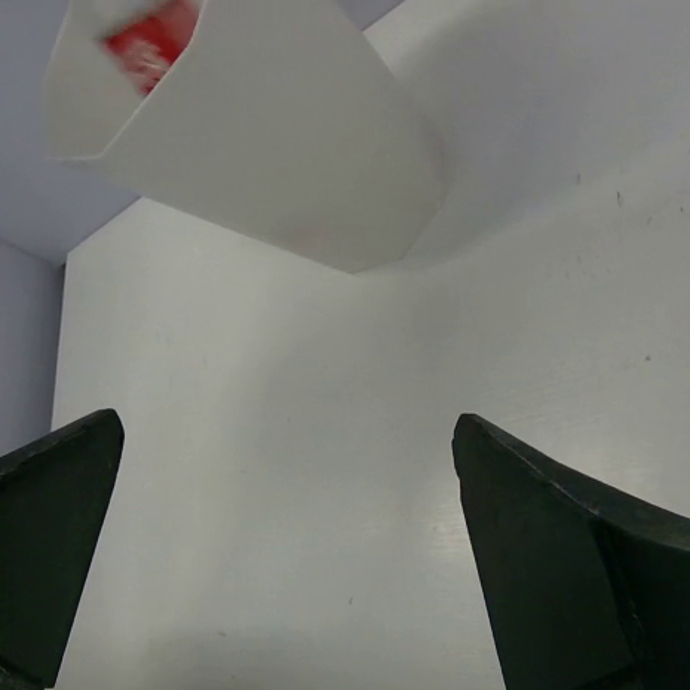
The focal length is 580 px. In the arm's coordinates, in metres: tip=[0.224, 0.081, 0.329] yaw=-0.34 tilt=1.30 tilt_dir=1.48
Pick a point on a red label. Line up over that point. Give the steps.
Red label: at (147, 45)
Going straight down, the gripper lands at: (629, 503)
Gap right in the image ~ -0.229 m
Gap up in the image ~ 0.348 m
Image right, in the arm's axes = (cos(yaw), sin(yaw)) = (cos(-0.34), sin(-0.34)) = (0.943, -0.333)
Image up, in the arm's axes = (-sin(yaw), cos(yaw)) = (0.333, 0.943)
Move = gap right * image right + gap up * image up = -0.229 * (0.943, -0.333) + 0.348 * (0.333, 0.943) = (-0.100, 0.404) m
New position = tip + move = (0.224, 0.081) + (-0.100, 0.404) = (0.124, 0.485) m
Distance to move = sqrt((-0.100)**2 + 0.404**2) = 0.416 m
Lined up to begin with (within 0.02 m)? 0.416 >= 0.02, so no
